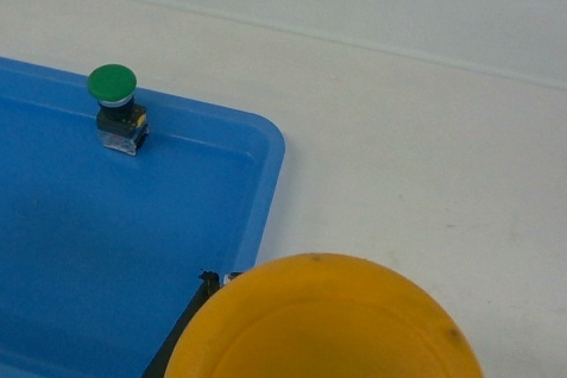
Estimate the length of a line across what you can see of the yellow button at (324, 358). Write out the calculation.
Actual size ≈ 4.3 cm
Edge pixels: (170, 358), (476, 358)
Size in the image = 476 − 170 = 306 px
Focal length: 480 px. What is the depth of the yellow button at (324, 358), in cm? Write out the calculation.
Distance from the camera = focal length × actual size ÷ size in the image = 480 × 4.3 ÷ 306 = 6.7 cm
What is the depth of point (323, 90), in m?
0.48
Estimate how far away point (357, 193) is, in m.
0.41
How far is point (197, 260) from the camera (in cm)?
36.9
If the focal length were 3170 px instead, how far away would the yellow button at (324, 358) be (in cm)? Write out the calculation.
Distance from the camera = focal length × actual size ÷ size in the image = 3170 × 4.3 ÷ 306 = 44.5 cm
